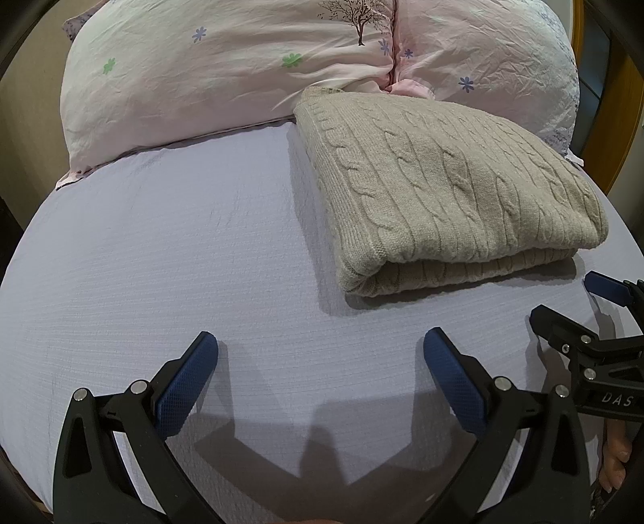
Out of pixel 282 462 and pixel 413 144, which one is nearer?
pixel 282 462

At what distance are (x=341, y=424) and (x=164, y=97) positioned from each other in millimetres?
349

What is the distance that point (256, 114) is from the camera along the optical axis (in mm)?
246

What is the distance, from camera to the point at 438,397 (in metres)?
0.097

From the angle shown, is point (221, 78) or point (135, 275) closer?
point (135, 275)

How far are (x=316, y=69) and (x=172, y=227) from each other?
23.0 centimetres

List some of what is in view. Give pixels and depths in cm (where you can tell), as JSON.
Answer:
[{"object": "lavender bed sheet", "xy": [161, 262], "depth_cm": 14.2}, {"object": "beige cable-knit sweater", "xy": [443, 190]}]

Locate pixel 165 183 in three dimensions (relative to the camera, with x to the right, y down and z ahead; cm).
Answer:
(-14.8, -7.7, 19.5)

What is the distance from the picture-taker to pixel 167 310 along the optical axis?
0.404 ft

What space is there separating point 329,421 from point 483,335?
0.092 metres

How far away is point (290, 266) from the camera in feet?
0.460

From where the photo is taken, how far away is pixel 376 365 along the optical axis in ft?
0.355

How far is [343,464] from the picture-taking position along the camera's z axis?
0.082 metres

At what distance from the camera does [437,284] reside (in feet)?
0.411

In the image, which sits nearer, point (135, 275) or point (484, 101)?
point (135, 275)

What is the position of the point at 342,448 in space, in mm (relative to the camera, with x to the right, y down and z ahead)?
(9, 80, 87)

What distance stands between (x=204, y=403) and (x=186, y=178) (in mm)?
189

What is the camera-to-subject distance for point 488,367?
10.1 centimetres
